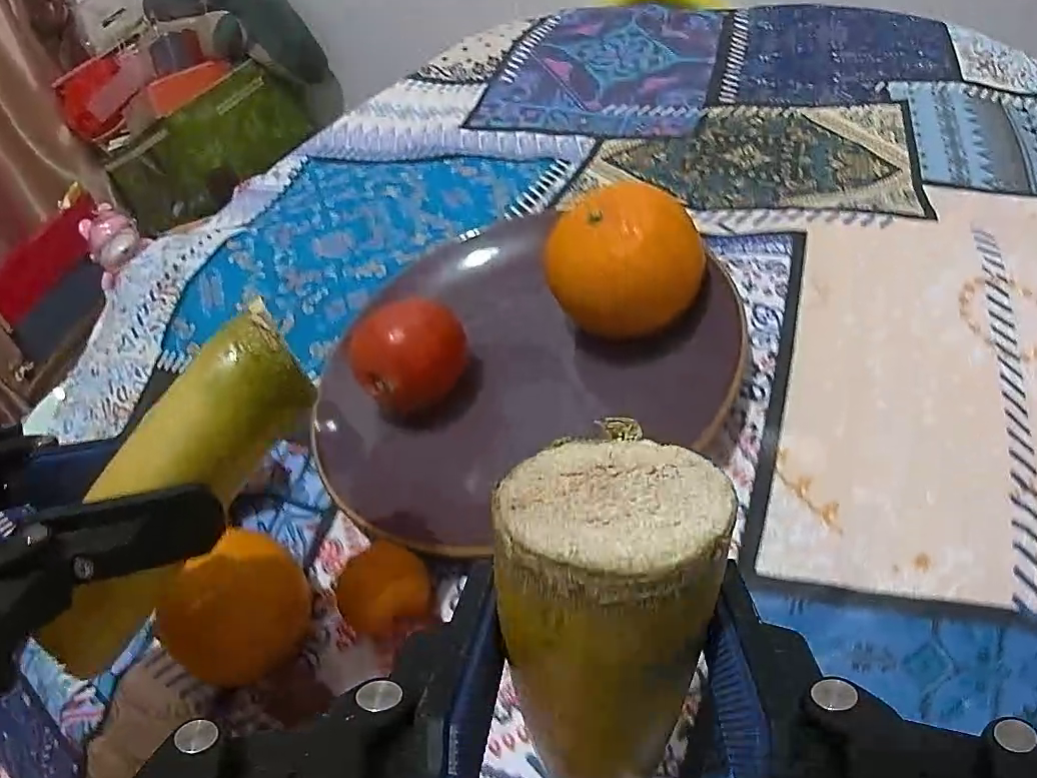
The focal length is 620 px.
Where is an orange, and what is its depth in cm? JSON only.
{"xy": [625, 256], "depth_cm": 23.3}
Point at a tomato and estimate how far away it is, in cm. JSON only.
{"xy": [407, 347], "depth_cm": 24.3}
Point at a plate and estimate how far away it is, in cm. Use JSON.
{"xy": [413, 483], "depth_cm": 24.7}
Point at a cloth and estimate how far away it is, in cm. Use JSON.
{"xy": [992, 451], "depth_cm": 20.8}
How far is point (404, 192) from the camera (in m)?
0.438
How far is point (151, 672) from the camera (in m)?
0.201
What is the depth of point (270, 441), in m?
0.143
